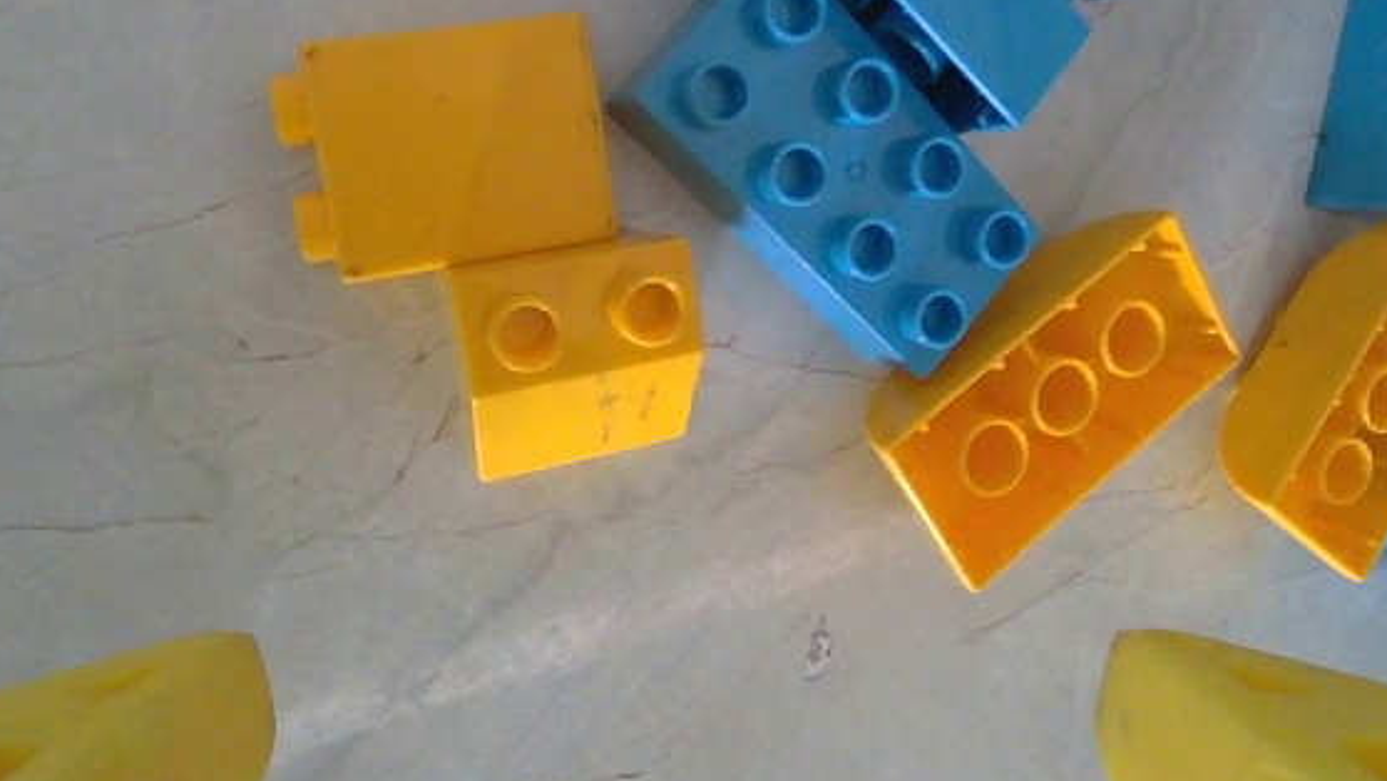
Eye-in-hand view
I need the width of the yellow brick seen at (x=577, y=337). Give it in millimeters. 31mm
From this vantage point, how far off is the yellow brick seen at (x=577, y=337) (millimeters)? 125mm
